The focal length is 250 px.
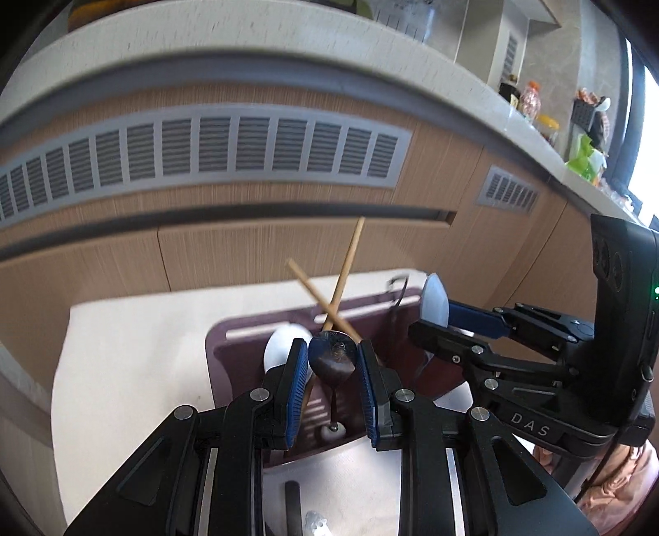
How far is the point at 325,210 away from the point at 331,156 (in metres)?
0.073

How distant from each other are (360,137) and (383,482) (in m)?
0.347

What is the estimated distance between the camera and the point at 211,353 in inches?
5.23

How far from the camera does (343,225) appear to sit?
32.3 cm

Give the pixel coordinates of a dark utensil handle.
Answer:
(293, 503)

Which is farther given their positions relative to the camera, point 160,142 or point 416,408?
point 160,142

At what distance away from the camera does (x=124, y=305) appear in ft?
0.795

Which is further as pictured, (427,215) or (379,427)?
(427,215)

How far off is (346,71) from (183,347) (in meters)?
0.327

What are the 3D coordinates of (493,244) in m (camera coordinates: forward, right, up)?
(0.508, 0.386, 0.079)

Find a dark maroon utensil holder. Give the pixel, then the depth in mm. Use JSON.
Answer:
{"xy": [218, 355], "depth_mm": 135}

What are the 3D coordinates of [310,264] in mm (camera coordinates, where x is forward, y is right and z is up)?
(345, -27, 19)

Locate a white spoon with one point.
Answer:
(284, 342)

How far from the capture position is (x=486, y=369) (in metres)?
0.103

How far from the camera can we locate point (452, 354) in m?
0.126

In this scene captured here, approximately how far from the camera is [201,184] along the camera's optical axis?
0.217m

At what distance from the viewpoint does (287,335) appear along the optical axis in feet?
0.509

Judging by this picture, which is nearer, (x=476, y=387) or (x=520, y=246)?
(x=476, y=387)

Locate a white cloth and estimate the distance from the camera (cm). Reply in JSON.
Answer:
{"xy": [132, 351], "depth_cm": 20.6}

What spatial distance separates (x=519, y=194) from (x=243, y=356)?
0.599 m

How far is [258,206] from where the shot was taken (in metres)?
0.268

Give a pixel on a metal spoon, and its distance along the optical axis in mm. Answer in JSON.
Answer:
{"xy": [333, 358], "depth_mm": 121}
